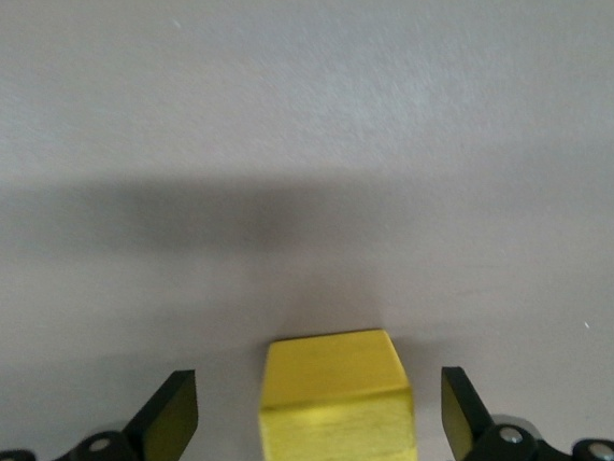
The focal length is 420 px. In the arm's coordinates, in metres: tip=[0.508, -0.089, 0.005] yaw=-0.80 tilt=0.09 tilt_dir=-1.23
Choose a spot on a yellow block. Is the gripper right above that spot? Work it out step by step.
Yellow block: at (336, 404)
Spot straight below the gripper: (319, 376)
Offset right in the image ~ 0.004 m
Offset up in the image ~ 0.009 m (measured in the arm's xy plane; from this camera angle, the point appears below the landing spot)
Image right, in the arm's axes = (cos(yaw), sin(yaw)) = (cos(-0.80), sin(-0.80)) = (0.697, -0.717)
Image up, in the arm's axes = (-sin(yaw), cos(yaw)) = (0.717, 0.697)
Move = offset right * image right + offset up * image up = 0.004 * (0.697, -0.717) + 0.009 * (0.717, 0.697) = (0.009, 0.003) m
Goal = tip + move = (0.508, -0.089) + (0.009, 0.003) = (0.517, -0.086) m
Length of the move = sqrt(0.009**2 + 0.003**2) = 0.009 m
Lined up (within 0.02 m)? 0.009 < 0.02, so yes
